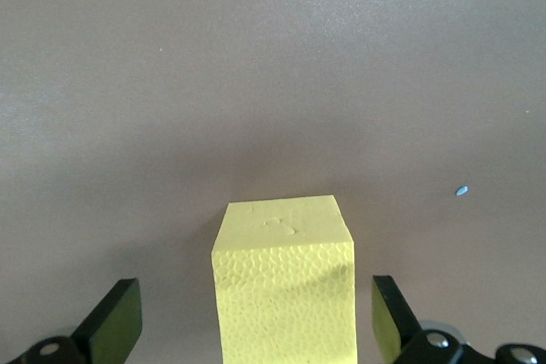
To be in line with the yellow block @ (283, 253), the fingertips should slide 0.4 inches to the right.
